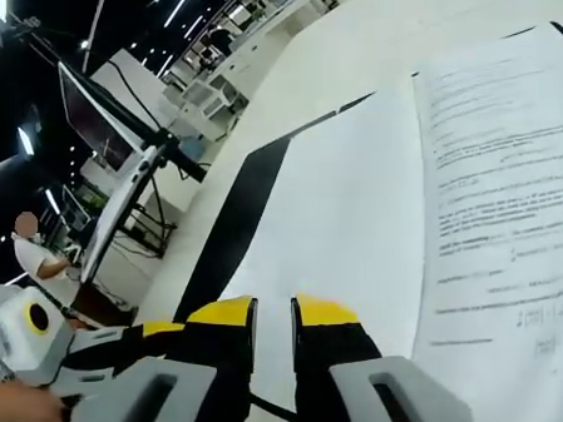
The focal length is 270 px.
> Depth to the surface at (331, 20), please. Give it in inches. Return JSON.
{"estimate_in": 25.4}
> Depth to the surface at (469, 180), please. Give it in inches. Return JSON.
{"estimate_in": 5.2}
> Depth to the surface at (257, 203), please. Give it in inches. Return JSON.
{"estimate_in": 12.7}
